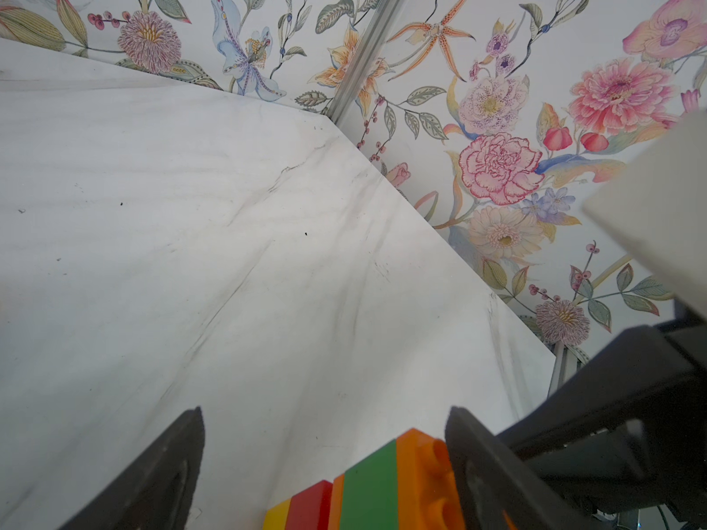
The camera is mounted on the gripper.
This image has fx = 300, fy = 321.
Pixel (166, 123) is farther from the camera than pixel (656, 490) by 27 centimeters.
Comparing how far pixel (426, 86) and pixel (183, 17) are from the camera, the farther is pixel (426, 86).
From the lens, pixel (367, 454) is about 25 centimeters away.
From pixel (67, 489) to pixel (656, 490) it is 25 centimeters.
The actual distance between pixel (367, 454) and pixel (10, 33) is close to 62 centimeters.
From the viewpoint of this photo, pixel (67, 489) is 14 centimeters away.
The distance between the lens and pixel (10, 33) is 33 centimeters.
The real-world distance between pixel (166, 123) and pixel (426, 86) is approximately 56 centimeters.
